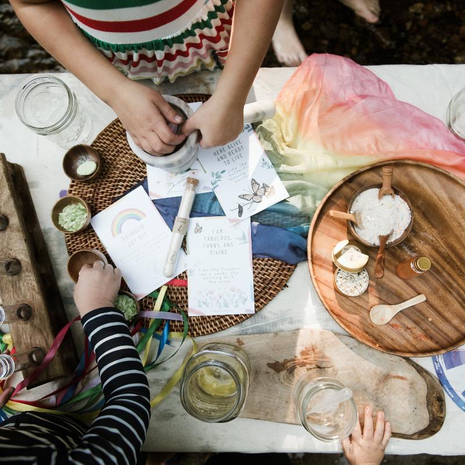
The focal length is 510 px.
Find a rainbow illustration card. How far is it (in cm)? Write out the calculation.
Pixel: (137, 242)
Edge pixels: (120, 199), (156, 288)
Apparent span = sqrt((156 - 120)^2 + (288 - 199)^2) = 96 px
Actual span: about 14.6 cm
Depth = focal length * actual span / apparent span = 510 * 14.6 / 96 = 77.6 cm
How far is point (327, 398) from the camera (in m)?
0.704
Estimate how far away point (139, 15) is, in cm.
64.3
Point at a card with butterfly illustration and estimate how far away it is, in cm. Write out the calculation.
Pixel: (219, 267)
Edge pixels: (217, 216), (222, 314)
Apparent span = sqrt((222 - 217)^2 + (314 - 216)^2) = 98 px
Actual span: about 14.7 cm
Depth = focal length * actual span / apparent span = 510 * 14.7 / 98 = 76.5 cm
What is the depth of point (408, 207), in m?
0.707
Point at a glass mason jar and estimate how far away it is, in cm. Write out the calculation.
Pixel: (215, 383)
Edge pixels: (202, 421), (229, 344)
Apparent span = sqrt((229 - 202)^2 + (421 - 344)^2) = 82 px
Actual span: about 11.5 cm
Depth = focal length * actual span / apparent span = 510 * 11.5 / 82 = 71.5 cm
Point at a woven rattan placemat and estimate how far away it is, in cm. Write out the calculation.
Pixel: (119, 184)
Edge pixels: (93, 146), (250, 315)
Apparent span = sqrt((250 - 93)^2 + (315 - 146)^2) = 231 px
Actual span: about 35.2 cm
Depth = focal length * actual span / apparent span = 510 * 35.2 / 231 = 77.7 cm
